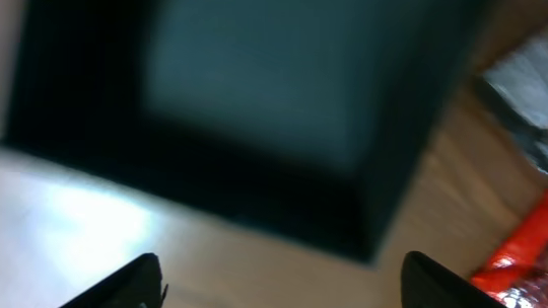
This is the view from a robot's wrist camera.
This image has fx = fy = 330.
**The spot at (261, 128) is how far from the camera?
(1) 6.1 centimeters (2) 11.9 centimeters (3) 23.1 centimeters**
(3) 23.1 centimeters

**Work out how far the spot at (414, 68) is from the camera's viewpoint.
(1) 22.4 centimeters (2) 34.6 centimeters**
(1) 22.4 centimeters

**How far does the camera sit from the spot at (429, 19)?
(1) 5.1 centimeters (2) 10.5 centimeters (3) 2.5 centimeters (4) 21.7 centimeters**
(4) 21.7 centimeters

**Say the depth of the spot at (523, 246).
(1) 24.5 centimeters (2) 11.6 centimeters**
(1) 24.5 centimeters

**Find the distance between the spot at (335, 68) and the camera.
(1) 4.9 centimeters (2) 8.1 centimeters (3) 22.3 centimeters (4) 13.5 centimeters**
(3) 22.3 centimeters

